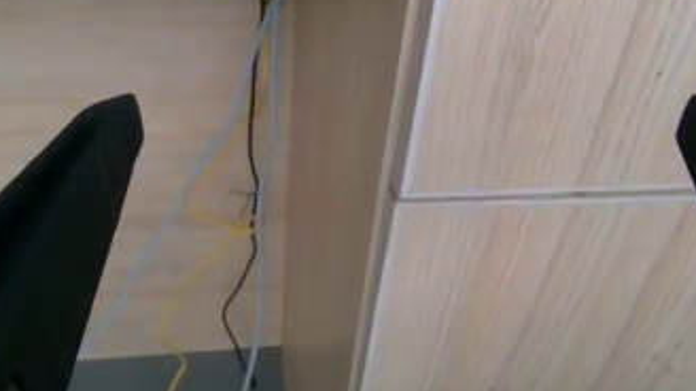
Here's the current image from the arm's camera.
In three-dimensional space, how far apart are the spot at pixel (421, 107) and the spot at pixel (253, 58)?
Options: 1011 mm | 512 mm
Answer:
512 mm
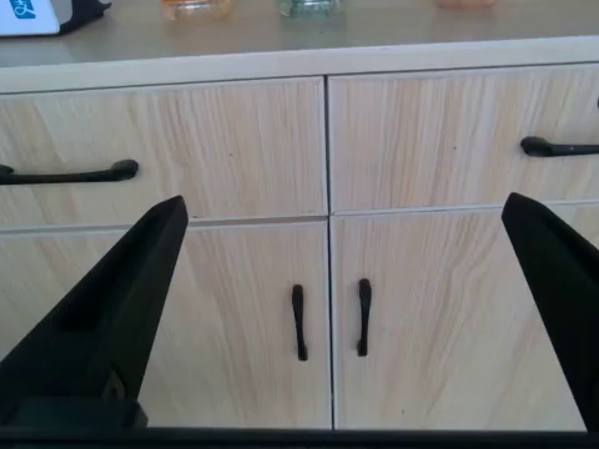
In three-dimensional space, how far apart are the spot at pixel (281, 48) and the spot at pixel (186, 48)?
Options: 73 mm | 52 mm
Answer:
73 mm
